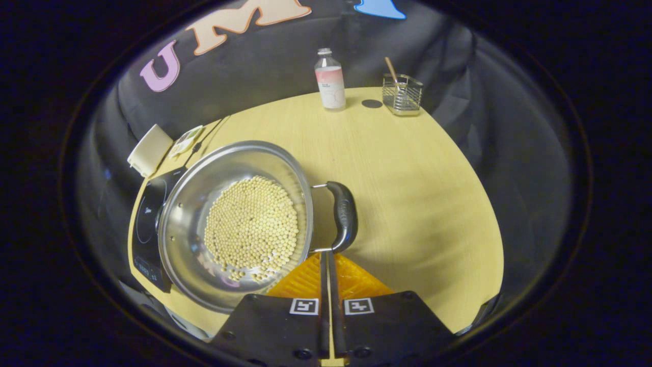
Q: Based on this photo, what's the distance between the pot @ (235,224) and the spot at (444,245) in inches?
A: 12.4 inches
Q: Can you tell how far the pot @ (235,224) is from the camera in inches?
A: 9.0 inches
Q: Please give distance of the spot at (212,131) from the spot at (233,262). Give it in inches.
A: 20.2 inches
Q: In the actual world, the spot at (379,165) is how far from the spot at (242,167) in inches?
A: 9.3 inches
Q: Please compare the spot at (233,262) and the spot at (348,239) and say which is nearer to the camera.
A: The spot at (348,239)
